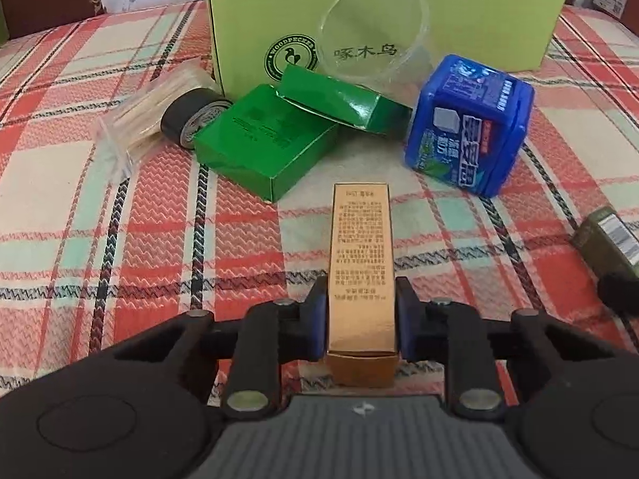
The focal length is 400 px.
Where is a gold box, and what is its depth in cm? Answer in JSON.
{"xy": [362, 254], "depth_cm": 13.4}
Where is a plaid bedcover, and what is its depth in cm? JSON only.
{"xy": [50, 202], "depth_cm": 18.2}
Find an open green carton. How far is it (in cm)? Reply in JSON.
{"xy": [501, 6], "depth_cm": 25.7}
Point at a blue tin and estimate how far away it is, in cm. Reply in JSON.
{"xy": [469, 132], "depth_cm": 18.8}
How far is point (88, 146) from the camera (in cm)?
21.6
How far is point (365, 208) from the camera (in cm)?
14.8
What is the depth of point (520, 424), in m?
0.050
